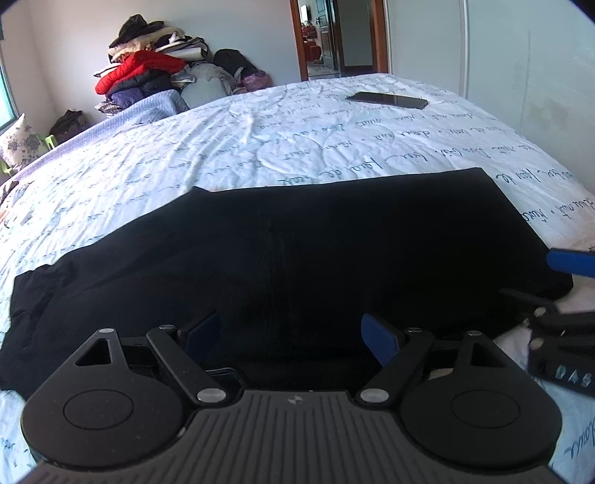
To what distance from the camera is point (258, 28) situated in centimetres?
183.4

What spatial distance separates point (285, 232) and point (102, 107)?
2096 millimetres

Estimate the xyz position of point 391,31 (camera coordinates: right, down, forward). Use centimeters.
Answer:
(54.1, -120.4, 113.1)

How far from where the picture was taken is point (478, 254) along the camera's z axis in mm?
175

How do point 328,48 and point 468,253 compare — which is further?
point 328,48

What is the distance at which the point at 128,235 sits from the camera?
259 mm

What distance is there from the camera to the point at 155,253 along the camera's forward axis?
0.233 metres

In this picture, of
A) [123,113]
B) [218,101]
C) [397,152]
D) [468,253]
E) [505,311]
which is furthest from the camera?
[123,113]

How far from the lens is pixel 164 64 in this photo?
151.6 cm

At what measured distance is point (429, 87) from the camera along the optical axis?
54.3cm

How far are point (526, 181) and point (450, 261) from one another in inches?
7.61

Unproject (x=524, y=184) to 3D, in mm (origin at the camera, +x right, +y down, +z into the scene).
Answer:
(267, -74, 234)

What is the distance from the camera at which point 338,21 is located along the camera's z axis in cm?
277.5

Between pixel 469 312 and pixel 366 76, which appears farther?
pixel 366 76

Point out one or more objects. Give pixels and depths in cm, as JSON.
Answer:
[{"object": "doorway", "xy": [334, 37], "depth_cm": 296.2}, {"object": "white bedspread", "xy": [260, 148], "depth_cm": 37.0}, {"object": "dark phone", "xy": [386, 100], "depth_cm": 47.3}]

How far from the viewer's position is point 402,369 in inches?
2.81

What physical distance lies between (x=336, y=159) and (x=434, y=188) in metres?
0.126

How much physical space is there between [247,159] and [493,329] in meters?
0.332
